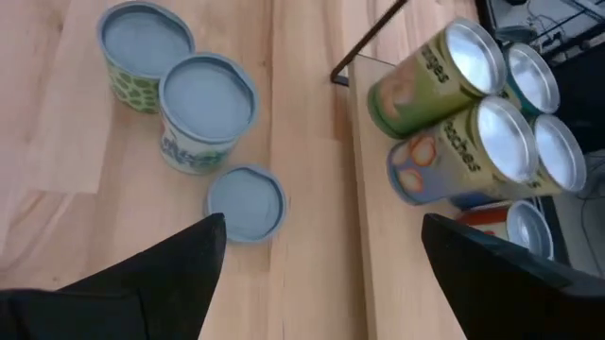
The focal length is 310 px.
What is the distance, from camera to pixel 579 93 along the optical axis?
1.80 metres

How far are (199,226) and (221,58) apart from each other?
154 mm

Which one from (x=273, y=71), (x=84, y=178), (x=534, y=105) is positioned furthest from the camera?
(x=273, y=71)

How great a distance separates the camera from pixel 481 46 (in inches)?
9.70

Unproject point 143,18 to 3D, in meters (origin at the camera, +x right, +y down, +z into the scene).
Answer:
(-0.117, -0.114, 0.225)

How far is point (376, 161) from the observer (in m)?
0.29

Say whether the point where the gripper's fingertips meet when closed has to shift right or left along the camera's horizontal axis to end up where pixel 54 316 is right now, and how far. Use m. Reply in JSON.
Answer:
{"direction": "left", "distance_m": 0.043}

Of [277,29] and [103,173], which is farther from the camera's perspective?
[277,29]

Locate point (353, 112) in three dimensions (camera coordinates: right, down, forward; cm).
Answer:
(5.4, -6.0, 31.1)

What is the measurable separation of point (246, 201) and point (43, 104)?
169 mm

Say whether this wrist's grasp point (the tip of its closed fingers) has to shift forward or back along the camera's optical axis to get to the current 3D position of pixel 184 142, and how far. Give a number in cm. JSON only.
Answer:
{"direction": "forward", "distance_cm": 9.3}

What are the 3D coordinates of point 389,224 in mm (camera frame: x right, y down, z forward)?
(82, 48, 281)

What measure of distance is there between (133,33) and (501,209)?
33.9 cm

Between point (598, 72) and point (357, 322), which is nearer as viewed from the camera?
point (357, 322)

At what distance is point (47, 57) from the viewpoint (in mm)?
239

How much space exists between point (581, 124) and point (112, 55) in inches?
94.60

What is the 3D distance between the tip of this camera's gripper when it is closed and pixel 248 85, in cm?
14.0

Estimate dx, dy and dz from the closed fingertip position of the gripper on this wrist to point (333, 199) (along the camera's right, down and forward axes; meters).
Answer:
(0.023, 0.010, 0.207)

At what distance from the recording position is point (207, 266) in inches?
3.44

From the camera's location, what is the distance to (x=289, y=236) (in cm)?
28.5

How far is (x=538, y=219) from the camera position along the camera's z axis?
0.948 feet

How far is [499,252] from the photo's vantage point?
0.07 meters

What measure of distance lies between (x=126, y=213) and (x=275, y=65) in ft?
0.68

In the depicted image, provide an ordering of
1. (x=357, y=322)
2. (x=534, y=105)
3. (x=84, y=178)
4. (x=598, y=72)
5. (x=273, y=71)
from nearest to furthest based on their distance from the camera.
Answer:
1. (x=84, y=178)
2. (x=534, y=105)
3. (x=357, y=322)
4. (x=273, y=71)
5. (x=598, y=72)

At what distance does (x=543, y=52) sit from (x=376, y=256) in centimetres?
288.5

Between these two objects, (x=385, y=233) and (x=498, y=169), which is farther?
(x=385, y=233)

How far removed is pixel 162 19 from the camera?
231 mm
